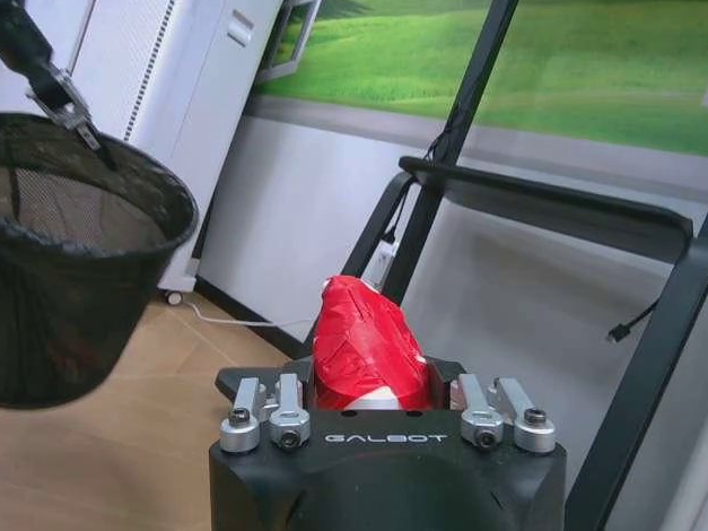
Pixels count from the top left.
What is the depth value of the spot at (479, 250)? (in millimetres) 1055 millimetres
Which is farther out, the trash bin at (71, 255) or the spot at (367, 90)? the spot at (367, 90)
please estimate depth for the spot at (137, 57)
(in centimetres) 116.2 centimetres
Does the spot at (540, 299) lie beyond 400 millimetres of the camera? yes
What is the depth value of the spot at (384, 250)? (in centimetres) 119.6 centimetres
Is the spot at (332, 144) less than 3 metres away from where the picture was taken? yes
